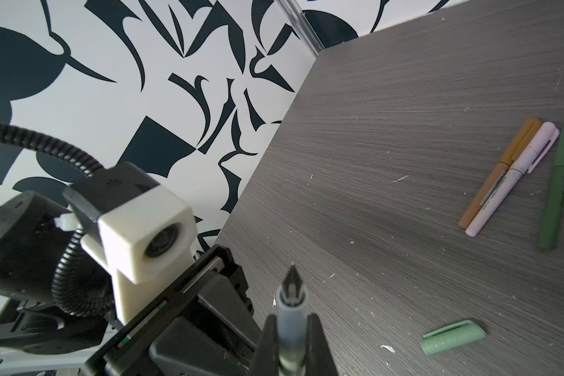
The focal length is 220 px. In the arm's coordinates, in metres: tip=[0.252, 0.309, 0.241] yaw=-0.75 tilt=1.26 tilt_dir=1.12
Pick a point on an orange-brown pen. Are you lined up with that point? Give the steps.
Orange-brown pen: pixel (532, 125)
Where the gripper would land if lowered straight down: (437, 359)
Gap right in the image: about 0.175 m
Gap up in the image: about 0.189 m
Image right, in the arm's axes = (cos(yaw), sin(yaw)) = (cos(-0.75), sin(-0.75)) = (0.732, -0.682)
Image up, in the arm's axes = (-sin(yaw), cos(yaw)) = (0.682, 0.732)
Move = gap right * image right + gap up * image up = 0.175 * (0.732, -0.682) + 0.189 * (0.682, 0.732) = (0.257, 0.019) m
Target = tip + move = (0.252, 0.309) + (0.257, 0.019) = (0.509, 0.328) m
Distance to move = sqrt(0.257^2 + 0.019^2) = 0.258 m
Lined up (within 0.02 m)? 0.258 >= 0.02, so no
